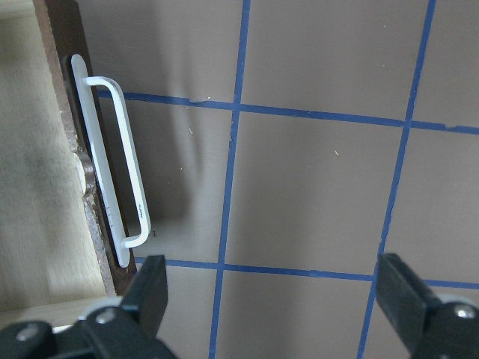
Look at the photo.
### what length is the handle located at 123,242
I make the handle located at 123,242 about 6.7 inches.

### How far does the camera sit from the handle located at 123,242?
Its depth is about 13.8 inches.

